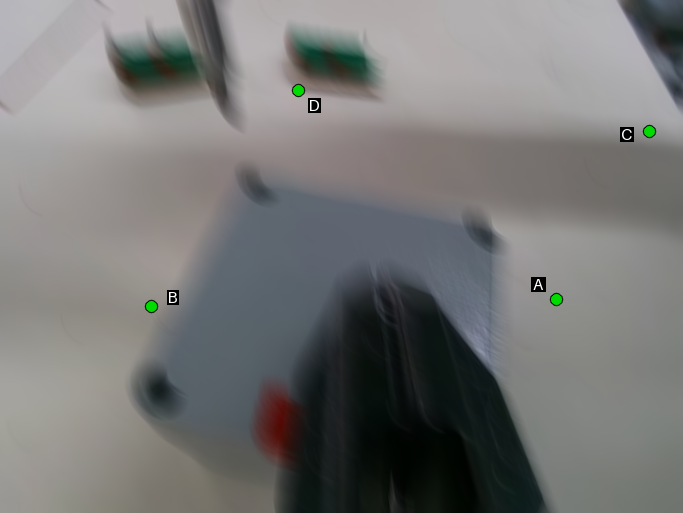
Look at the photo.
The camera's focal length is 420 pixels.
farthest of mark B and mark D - Mark D
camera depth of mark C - 24.8cm
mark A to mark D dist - 18.0cm
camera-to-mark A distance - 17.3cm
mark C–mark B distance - 28.8cm
